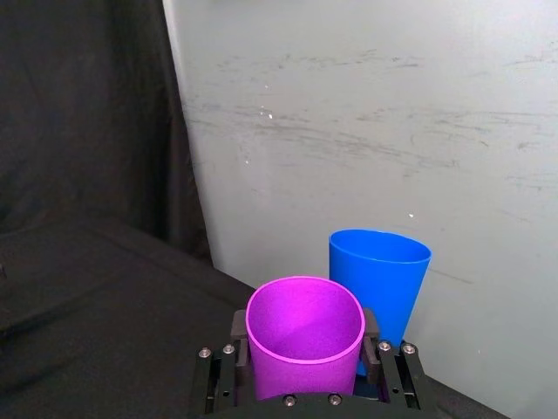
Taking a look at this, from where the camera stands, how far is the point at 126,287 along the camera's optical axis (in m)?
0.492

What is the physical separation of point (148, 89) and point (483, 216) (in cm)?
74.7

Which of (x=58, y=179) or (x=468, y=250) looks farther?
(x=58, y=179)

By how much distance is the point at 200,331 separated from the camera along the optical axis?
0.405m

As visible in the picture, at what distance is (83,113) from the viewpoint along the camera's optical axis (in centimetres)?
71.9

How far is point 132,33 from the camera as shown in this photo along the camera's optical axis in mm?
753

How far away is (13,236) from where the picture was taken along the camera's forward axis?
0.658 m

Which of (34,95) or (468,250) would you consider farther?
(34,95)

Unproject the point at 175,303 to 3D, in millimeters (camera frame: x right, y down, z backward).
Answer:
(-136, 124, -455)

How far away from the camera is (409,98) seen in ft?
1.697

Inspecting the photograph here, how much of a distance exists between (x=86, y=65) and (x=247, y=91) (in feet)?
1.089

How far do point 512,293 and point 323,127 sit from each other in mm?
407

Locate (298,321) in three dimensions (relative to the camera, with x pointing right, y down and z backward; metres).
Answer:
(0.010, 0.057, -0.175)

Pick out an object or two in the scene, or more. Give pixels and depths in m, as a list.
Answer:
- purple cup (306, 344): 0.178 m
- blue cup (379, 277): 0.212 m

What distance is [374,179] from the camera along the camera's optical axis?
60.4cm

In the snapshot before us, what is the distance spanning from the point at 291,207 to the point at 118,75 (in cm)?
48.0

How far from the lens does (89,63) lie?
703mm

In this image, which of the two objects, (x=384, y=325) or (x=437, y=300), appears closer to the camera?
(x=384, y=325)
